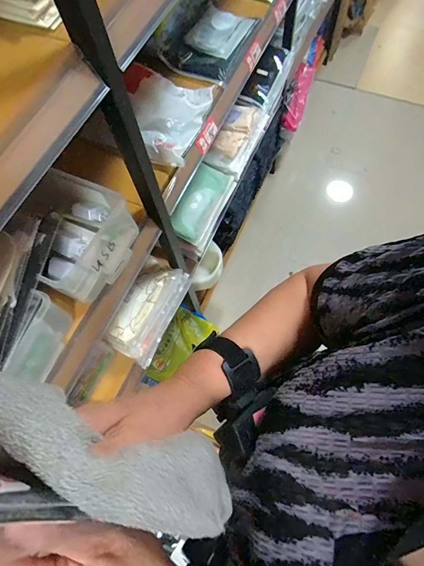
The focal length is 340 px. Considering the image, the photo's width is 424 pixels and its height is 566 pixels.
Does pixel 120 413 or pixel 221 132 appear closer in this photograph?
pixel 120 413

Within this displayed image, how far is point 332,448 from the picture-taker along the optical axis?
0.211 metres

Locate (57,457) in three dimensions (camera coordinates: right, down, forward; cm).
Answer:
(-7.4, 8.4, 16.7)

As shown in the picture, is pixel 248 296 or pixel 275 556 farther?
pixel 248 296

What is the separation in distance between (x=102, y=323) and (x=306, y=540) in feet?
2.377

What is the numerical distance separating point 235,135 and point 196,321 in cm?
68.6

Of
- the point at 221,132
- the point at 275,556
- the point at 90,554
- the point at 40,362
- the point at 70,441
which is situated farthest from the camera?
the point at 221,132

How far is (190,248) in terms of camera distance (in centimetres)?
101.5

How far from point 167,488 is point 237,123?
3.725 ft

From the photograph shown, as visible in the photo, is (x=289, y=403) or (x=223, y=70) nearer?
(x=289, y=403)

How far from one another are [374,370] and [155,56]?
97.6 centimetres

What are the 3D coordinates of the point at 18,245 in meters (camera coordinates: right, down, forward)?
(-0.281, -0.055, 0.508)

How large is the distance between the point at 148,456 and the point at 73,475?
0.038 metres

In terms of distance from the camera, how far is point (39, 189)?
646 millimetres

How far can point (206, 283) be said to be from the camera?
4.658 ft

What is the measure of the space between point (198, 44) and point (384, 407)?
0.995m

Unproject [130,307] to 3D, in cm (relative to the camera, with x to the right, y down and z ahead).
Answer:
(-20.9, 6.1, 87.8)

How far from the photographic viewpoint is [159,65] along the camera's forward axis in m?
0.911

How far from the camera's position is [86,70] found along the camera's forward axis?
41.2 centimetres

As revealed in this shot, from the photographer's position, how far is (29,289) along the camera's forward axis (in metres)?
0.522

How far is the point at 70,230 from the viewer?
63.2cm

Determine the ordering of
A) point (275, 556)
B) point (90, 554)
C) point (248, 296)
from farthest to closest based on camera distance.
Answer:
1. point (248, 296)
2. point (275, 556)
3. point (90, 554)

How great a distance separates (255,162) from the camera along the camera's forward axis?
1460 millimetres
